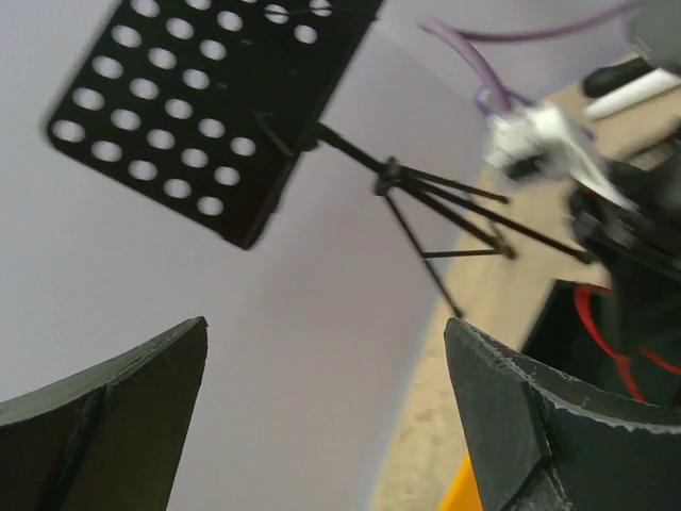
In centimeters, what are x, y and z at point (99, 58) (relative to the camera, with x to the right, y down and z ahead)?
(-28.4, -23.0, 46.9)

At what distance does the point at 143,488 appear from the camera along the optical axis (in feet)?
0.33

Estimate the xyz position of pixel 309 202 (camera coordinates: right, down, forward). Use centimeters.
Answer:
(-7.6, -11.1, 82.4)

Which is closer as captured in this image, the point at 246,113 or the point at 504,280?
the point at 246,113

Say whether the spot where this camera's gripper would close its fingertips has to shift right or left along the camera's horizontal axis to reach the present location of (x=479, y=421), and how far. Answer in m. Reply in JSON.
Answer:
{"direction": "right", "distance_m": 0.044}

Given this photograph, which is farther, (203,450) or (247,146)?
(203,450)

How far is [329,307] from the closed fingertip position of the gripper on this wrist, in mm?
675

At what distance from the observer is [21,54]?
2.127 feet

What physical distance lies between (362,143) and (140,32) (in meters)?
0.50

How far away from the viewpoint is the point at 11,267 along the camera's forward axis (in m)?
0.62

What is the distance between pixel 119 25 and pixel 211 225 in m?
0.25

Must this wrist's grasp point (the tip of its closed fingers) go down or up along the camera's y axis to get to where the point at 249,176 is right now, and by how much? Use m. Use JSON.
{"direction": "up", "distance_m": 0.128}

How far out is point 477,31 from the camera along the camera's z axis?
0.83m

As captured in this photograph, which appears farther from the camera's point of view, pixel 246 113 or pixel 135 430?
pixel 246 113

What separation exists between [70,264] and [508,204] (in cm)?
78.8

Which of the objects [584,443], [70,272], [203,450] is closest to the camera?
[584,443]

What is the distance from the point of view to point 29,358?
2.024 feet

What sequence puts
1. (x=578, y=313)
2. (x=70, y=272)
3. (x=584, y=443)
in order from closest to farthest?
(x=584, y=443) < (x=578, y=313) < (x=70, y=272)

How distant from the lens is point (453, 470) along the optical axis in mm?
640

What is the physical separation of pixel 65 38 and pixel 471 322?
2.772ft

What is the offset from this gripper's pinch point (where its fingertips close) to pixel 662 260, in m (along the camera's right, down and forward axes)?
(0.172, -0.024, 0.064)

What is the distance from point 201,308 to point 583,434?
0.72 m

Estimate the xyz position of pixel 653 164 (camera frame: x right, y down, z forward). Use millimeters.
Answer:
(166, -51, 222)

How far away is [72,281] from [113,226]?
10.6cm

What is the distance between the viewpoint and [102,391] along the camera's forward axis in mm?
83

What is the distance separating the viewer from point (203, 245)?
73.6 cm

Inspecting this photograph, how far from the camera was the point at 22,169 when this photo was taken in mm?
634
